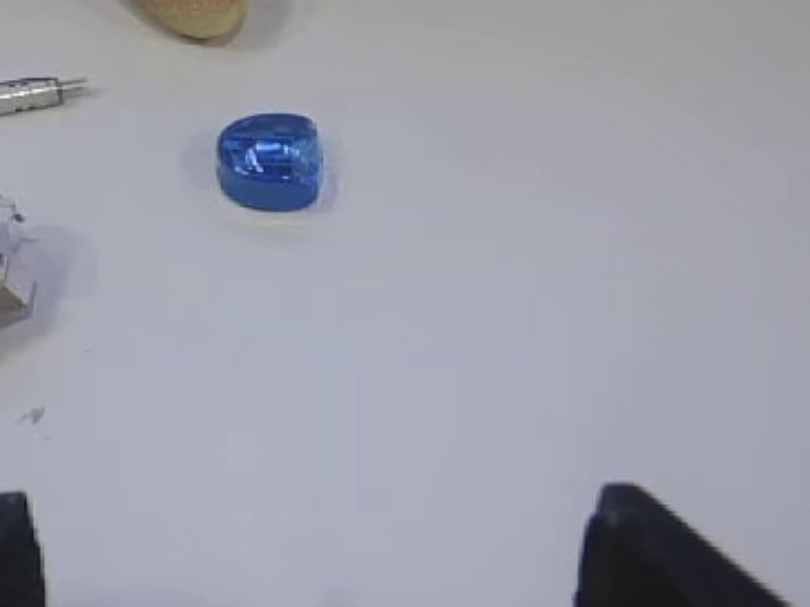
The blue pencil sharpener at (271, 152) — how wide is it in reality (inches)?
1.5 in

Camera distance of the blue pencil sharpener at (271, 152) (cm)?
40.5 cm

